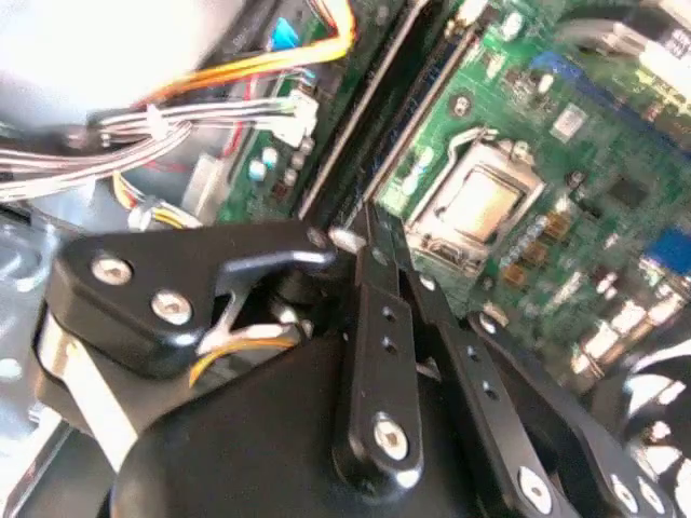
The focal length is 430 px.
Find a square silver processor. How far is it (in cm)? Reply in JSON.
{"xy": [478, 200], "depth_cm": 22.4}
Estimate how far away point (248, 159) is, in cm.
21.7
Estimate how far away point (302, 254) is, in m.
0.109
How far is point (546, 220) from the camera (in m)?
0.232
